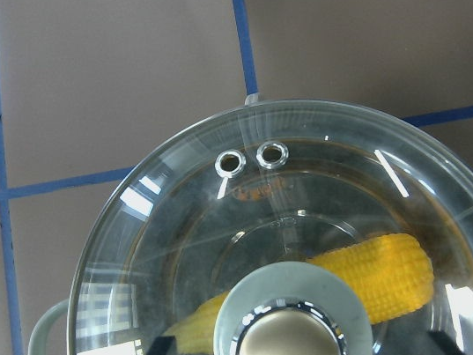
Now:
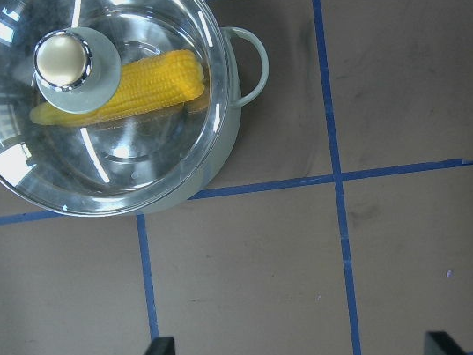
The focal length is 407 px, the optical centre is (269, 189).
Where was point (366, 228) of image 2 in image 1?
out of view
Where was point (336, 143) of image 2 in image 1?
out of view
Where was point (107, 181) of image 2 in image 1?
out of view
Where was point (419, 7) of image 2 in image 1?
out of view
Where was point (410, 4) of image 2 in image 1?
out of view
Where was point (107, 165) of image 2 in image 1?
out of view
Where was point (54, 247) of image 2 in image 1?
out of view
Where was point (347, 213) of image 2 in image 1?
out of view
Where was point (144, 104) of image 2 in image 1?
hidden
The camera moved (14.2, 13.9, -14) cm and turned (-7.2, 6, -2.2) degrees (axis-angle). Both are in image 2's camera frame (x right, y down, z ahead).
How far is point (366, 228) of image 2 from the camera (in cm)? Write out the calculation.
In image 1: out of view, so can't triangulate
Estimated depth ≈ 49.4 cm
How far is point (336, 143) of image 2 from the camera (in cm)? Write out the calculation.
In image 1: out of view, so can't triangulate
Estimated depth ≈ 49.1 cm
